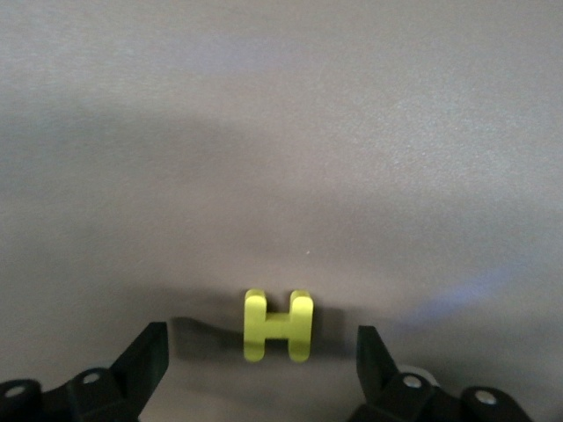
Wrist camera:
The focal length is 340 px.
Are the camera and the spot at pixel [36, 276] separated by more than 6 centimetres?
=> Yes.
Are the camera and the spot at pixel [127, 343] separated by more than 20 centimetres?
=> No.
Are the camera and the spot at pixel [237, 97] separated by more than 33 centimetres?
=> No.
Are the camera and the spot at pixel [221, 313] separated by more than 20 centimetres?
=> No.
